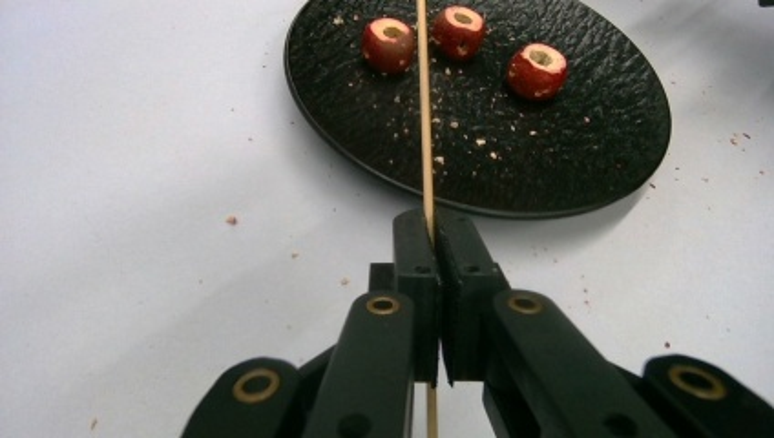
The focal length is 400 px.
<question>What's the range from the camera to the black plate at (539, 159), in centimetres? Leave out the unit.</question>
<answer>19.5</answer>
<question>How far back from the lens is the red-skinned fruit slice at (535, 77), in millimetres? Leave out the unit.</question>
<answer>209</answer>
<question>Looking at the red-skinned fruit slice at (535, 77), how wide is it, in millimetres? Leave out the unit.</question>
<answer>30</answer>
